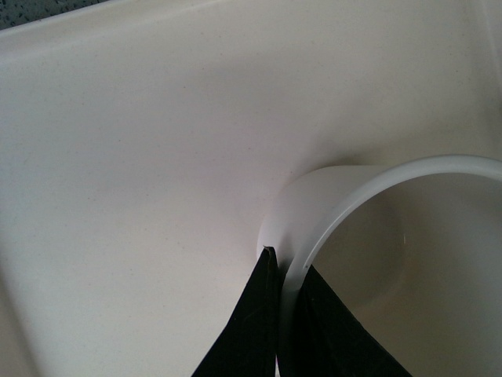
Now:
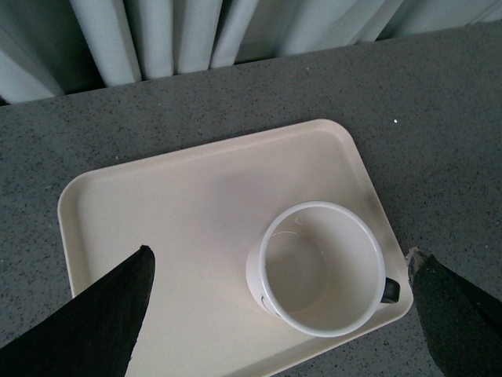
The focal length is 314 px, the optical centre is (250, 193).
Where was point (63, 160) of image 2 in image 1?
out of view
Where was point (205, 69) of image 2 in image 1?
out of view
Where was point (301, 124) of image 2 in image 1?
out of view
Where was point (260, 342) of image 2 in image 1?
hidden
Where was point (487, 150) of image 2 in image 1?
out of view
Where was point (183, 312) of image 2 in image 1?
[160, 300]
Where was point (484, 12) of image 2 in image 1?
out of view
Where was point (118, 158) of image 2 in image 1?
[15, 13]
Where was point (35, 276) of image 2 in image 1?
out of view
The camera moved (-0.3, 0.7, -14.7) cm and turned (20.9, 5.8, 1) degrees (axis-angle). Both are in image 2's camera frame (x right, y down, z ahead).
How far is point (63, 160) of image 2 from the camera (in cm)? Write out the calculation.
In image 1: out of view, so can't triangulate
Depth by eye: about 30.1 cm
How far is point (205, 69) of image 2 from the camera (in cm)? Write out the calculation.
In image 1: out of view, so can't triangulate
Depth by eye: about 36.5 cm
